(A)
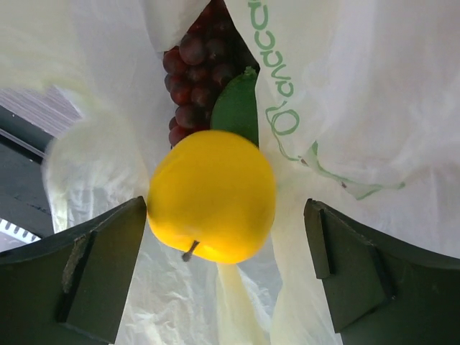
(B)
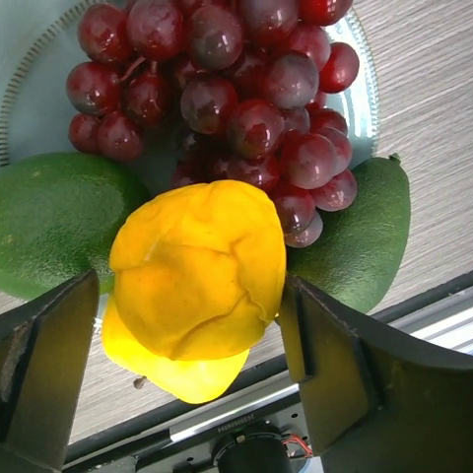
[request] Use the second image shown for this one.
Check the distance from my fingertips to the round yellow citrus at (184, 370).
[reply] Close to 4.5 centimeters.
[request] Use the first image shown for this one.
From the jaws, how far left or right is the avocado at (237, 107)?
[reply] Roughly 0.7 centimeters right for the avocado at (237, 107).
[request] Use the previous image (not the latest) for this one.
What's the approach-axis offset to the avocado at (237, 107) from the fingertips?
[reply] I'd say 7.8 centimeters.
